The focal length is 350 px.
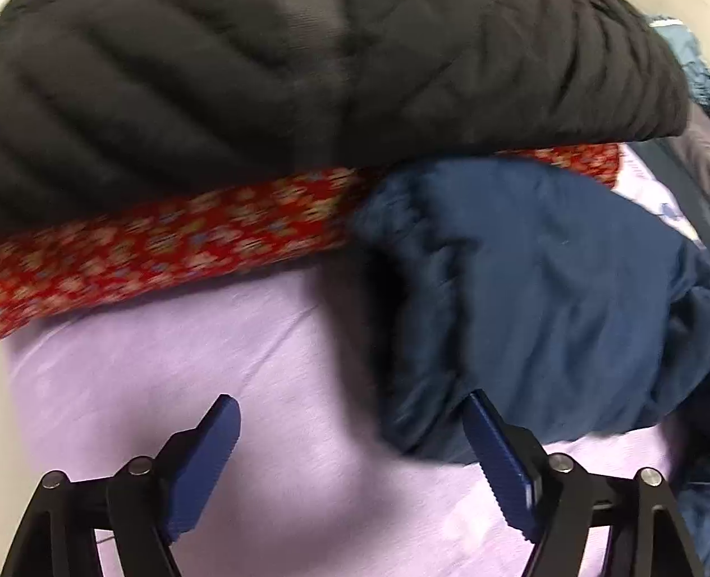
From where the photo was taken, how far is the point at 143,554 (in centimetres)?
4.3

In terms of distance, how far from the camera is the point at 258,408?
0.176 metres

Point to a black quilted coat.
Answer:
[265,82]

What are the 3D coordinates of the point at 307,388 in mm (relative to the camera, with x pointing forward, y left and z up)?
(180, 26, -54)

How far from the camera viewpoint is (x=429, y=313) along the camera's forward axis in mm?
135

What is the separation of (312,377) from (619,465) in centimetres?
24.3

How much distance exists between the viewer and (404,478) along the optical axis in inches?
6.46

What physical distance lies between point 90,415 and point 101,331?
59 mm

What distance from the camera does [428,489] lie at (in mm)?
160

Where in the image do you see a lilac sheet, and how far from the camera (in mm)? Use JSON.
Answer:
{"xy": [253, 374], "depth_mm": 185}

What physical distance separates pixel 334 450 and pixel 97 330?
0.182 m

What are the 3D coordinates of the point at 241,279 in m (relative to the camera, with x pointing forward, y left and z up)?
(0.216, 0.073, 0.006)

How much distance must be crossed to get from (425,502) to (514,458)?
105 mm

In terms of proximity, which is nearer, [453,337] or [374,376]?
[453,337]

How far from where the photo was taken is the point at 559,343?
141mm

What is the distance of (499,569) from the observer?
138mm

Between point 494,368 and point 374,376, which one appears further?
point 374,376

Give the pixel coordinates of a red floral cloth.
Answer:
[158, 256]

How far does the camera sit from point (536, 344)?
0.140m
